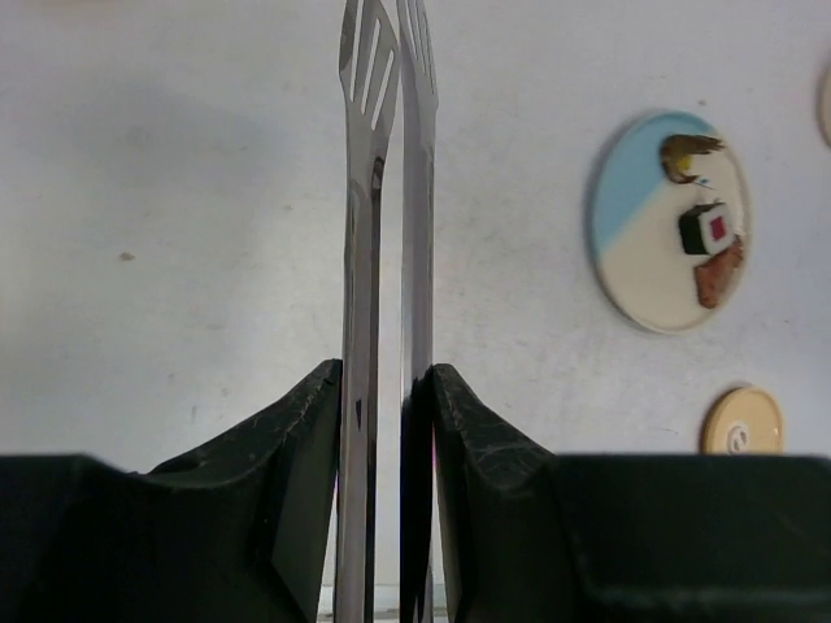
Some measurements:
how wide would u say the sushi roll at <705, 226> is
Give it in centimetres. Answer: 4.7 centimetres
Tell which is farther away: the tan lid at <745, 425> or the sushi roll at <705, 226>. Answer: the tan lid
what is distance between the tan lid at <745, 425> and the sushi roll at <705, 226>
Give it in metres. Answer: 0.235 metres
